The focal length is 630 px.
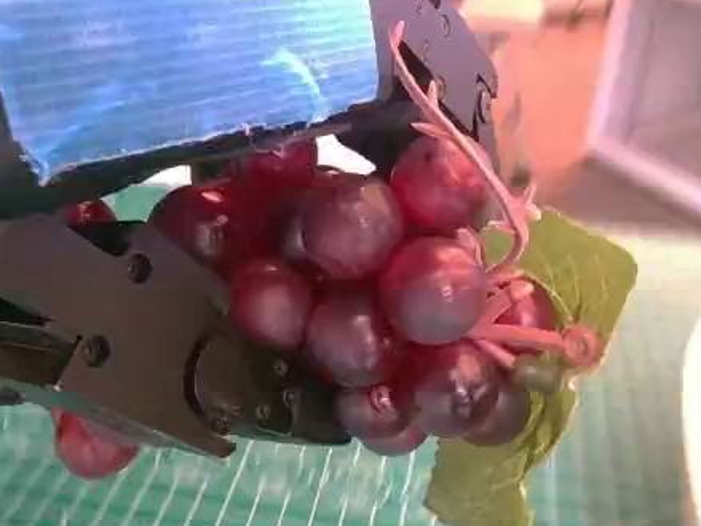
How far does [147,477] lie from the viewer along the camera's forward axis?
21.9 centimetres

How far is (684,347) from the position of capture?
0.274 meters

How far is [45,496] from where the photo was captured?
21.4cm

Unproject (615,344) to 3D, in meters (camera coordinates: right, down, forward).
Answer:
(0.119, 0.037, 0.276)

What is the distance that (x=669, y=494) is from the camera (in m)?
0.213

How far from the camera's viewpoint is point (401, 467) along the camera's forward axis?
22.2 cm

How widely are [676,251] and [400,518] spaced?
0.229 metres

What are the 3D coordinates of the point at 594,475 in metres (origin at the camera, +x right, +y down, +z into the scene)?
(0.087, 0.075, 0.219)

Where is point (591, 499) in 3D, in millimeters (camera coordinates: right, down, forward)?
(82, 81, 211)

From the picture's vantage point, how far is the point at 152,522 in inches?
8.08

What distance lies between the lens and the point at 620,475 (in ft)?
0.720

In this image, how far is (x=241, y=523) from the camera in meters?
0.205

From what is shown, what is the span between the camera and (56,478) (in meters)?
0.219

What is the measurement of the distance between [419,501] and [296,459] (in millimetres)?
46
